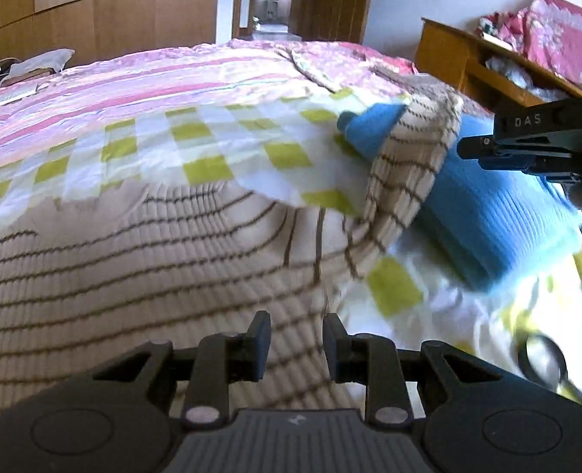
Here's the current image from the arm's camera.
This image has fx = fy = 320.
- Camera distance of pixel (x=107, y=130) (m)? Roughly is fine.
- 0.47 m.
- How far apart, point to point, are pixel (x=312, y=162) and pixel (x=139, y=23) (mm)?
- 2047 mm.
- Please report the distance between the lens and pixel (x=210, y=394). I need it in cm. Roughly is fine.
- 7 cm.
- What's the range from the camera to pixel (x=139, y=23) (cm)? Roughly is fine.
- 161 cm.
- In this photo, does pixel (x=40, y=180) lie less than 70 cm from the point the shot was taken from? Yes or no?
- Yes.
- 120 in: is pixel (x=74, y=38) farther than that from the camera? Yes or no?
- No.
